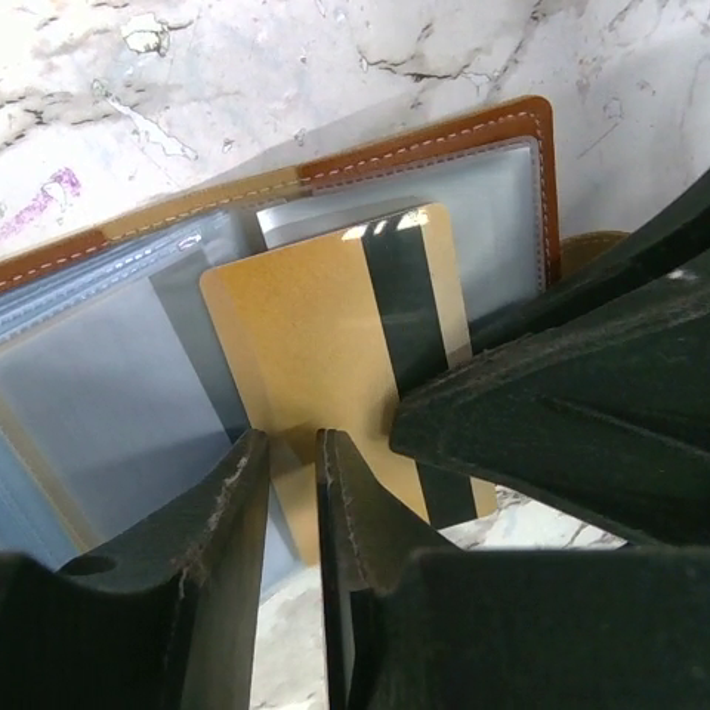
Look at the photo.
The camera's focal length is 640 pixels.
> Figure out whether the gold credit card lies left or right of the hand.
right
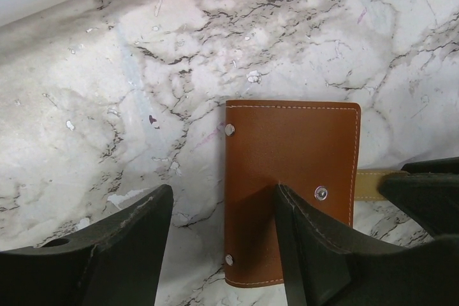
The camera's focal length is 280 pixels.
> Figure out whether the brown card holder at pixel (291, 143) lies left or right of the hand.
right
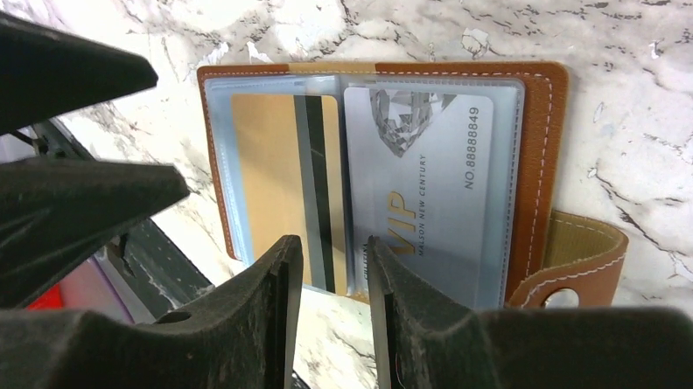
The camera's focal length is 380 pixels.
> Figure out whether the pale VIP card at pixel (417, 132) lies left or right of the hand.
right
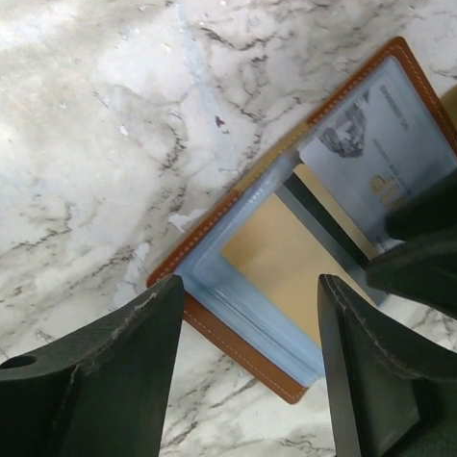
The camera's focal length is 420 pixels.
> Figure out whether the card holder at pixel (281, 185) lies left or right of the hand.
right
